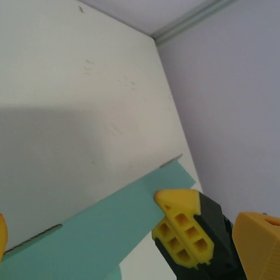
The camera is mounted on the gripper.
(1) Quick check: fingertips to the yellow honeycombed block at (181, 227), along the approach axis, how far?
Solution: 4.8 centimetres or so.
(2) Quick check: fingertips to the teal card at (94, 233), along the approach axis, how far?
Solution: 2.6 centimetres or so.
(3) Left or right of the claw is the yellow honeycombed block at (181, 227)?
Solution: Right!
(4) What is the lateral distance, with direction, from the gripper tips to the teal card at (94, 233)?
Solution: Something like 1.5 centimetres left.
